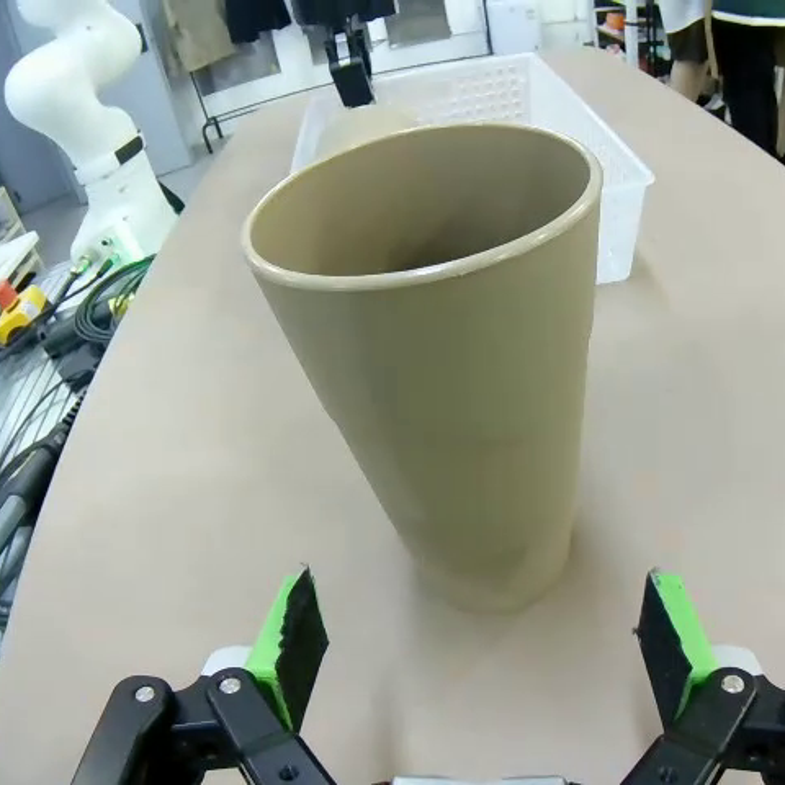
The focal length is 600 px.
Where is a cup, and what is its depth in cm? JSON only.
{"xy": [445, 362], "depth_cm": 12.2}
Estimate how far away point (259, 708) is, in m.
0.086
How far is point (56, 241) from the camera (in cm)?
308.9
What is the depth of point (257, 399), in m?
0.332
